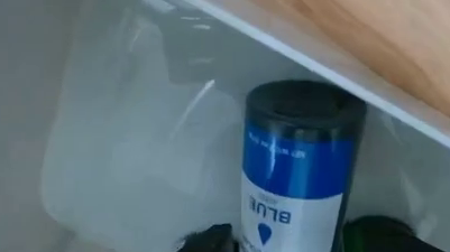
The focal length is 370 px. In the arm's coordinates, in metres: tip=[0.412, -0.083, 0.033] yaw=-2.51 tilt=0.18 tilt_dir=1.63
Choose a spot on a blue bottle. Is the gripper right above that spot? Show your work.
Blue bottle: pixel (293, 202)
Where the gripper would land: (295, 230)
Gap right in the image ≈ -0.001 m
Gap up in the image ≈ 0.019 m
Image right, in the arm's axes = (cos(yaw), sin(yaw)) = (cos(-2.51), sin(-2.51)) = (-0.807, -0.590)
Image up, in the arm's axes = (-sin(yaw), cos(yaw)) = (0.590, -0.807)
Move = gap right * image right + gap up * image up = -0.001 * (-0.807, -0.590) + 0.019 * (0.590, -0.807) = (0.012, -0.015) m
New position = tip + move = (0.412, -0.083) + (0.012, -0.015) = (0.424, -0.098) m
Length of the move = sqrt(0.012^2 + (-0.015)^2) = 0.019 m
Lined up (within 0.02 m)? 0.019 < 0.02, so yes
